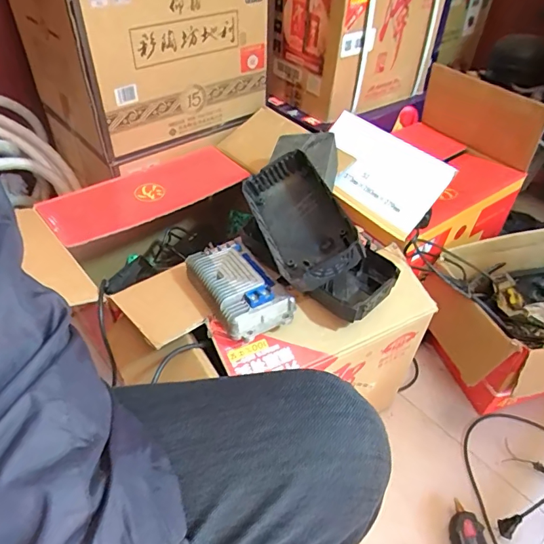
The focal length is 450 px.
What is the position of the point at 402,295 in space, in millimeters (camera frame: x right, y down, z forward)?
(175, 32, 613)

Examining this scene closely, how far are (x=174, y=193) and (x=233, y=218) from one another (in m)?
0.139

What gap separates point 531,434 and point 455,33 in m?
1.079

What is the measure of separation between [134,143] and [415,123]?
601mm

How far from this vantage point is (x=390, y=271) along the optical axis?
0.607 meters

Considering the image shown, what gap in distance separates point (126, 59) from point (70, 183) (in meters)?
0.388

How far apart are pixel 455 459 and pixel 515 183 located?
54.9 centimetres

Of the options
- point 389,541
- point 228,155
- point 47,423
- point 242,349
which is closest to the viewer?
point 47,423

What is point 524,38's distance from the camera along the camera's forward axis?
43.48 inches

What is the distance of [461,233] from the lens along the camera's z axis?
90.3 centimetres

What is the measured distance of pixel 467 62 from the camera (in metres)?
1.626

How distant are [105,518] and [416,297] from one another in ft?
1.643

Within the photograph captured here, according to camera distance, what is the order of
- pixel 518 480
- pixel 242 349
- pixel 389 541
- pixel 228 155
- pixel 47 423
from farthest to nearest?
pixel 228 155 > pixel 518 480 > pixel 389 541 > pixel 242 349 > pixel 47 423

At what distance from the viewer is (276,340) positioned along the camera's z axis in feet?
1.889

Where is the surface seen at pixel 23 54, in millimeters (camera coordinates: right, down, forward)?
(-501, -439, 915)

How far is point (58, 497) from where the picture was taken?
211mm

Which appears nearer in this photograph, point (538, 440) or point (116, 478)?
point (116, 478)

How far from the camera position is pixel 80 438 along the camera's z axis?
239 mm

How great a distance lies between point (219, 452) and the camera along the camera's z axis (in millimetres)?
277

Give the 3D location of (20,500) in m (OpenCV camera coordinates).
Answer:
(-0.116, 0.106, 0.210)

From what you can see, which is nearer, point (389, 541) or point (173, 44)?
point (389, 541)

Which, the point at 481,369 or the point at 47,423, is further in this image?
the point at 481,369

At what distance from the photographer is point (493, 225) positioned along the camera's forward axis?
0.984 m
